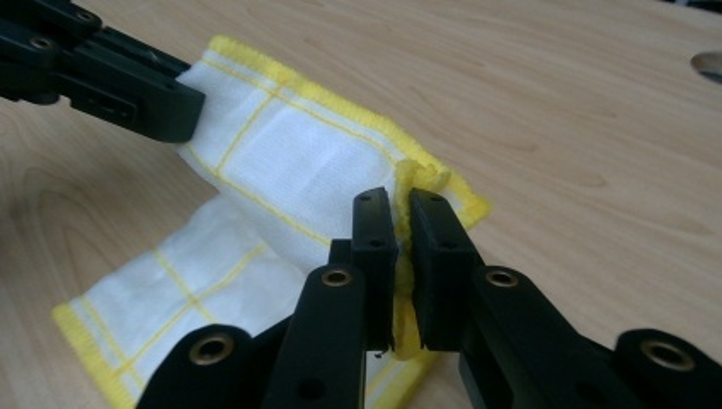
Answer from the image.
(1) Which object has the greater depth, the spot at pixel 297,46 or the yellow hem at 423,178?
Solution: the spot at pixel 297,46
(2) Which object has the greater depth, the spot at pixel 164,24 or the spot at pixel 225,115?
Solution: the spot at pixel 164,24
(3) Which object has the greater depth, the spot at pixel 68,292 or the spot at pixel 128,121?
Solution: the spot at pixel 68,292
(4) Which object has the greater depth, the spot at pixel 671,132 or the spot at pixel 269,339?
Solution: the spot at pixel 671,132
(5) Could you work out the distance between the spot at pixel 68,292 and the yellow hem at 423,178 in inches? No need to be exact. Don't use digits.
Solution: seven inches
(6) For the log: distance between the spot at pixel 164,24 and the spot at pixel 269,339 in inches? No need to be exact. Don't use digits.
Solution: sixteen inches
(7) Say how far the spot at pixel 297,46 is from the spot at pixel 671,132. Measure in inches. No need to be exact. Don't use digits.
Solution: eleven inches
